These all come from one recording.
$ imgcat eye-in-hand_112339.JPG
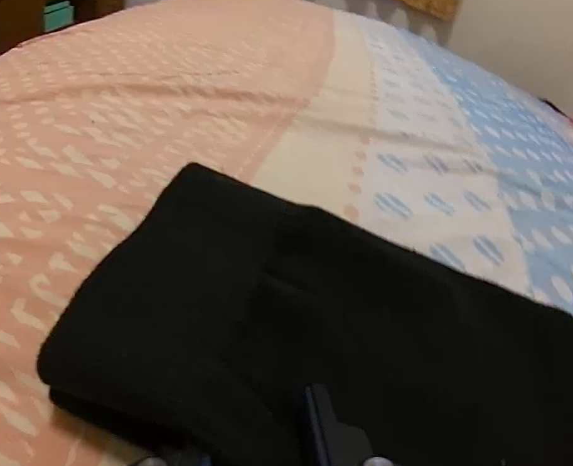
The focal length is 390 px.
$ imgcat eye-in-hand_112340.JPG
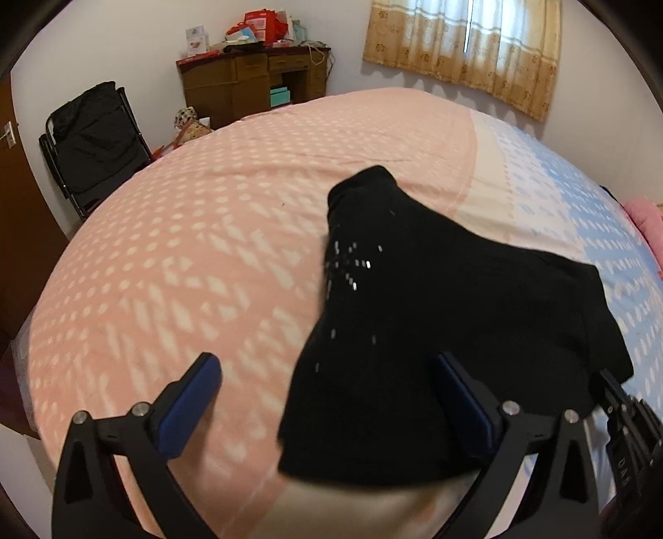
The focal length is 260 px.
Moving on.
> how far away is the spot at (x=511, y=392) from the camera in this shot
86 mm
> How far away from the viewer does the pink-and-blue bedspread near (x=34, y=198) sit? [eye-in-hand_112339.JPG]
168 mm
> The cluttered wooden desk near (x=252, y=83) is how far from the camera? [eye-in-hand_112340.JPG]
1154 mm
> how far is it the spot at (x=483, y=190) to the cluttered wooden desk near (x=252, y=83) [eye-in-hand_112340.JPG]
1565 mm
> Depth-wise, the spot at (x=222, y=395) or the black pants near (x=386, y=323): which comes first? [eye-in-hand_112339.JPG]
the spot at (x=222, y=395)
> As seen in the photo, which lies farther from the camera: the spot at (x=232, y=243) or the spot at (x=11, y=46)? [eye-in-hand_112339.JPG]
the spot at (x=11, y=46)
